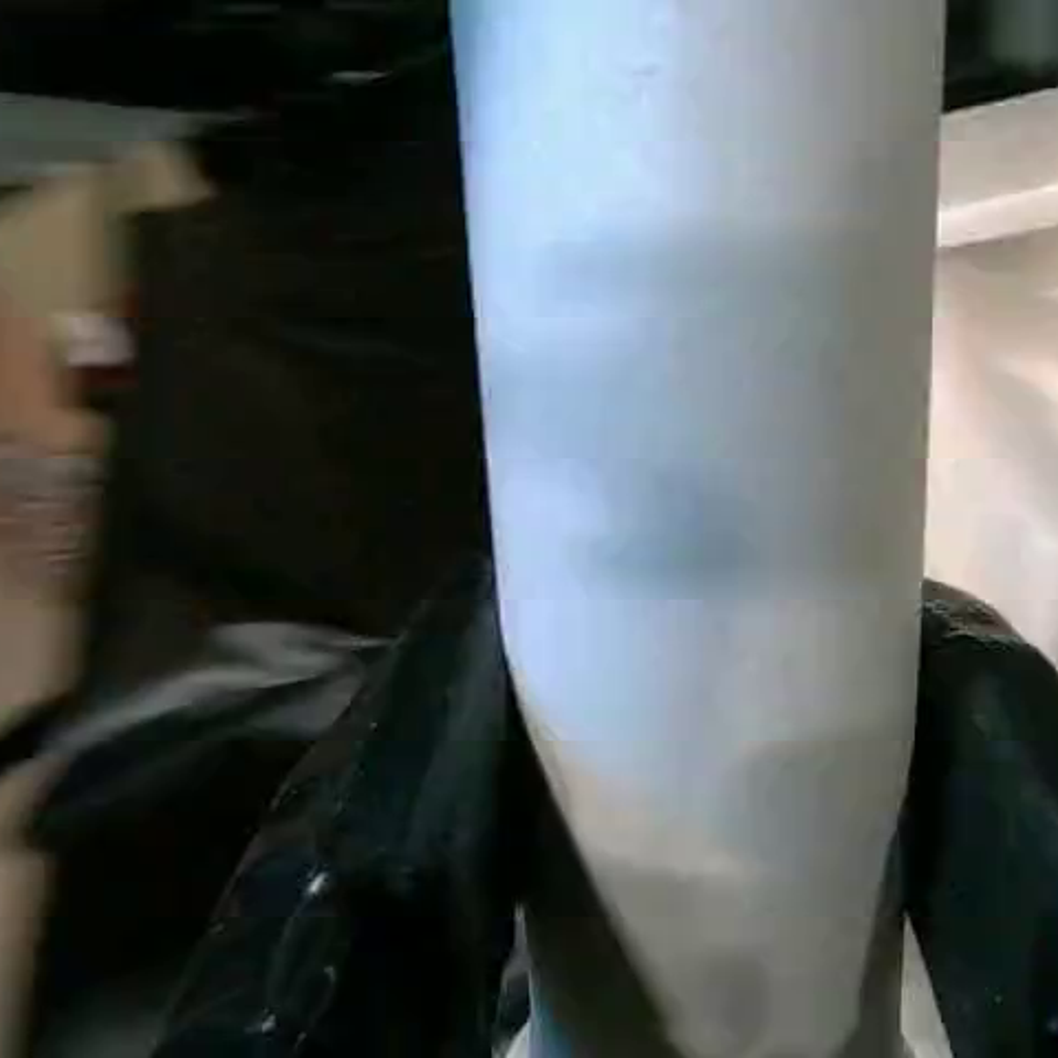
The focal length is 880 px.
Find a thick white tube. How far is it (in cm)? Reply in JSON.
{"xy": [704, 177], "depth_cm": 6.6}
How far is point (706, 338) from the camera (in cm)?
6.9
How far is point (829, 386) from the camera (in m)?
0.071
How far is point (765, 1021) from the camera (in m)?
0.083
